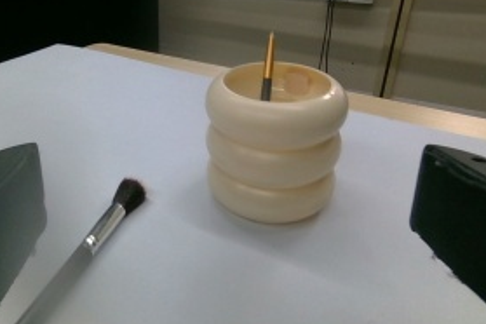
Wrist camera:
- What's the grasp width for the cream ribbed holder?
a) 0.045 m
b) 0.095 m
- b
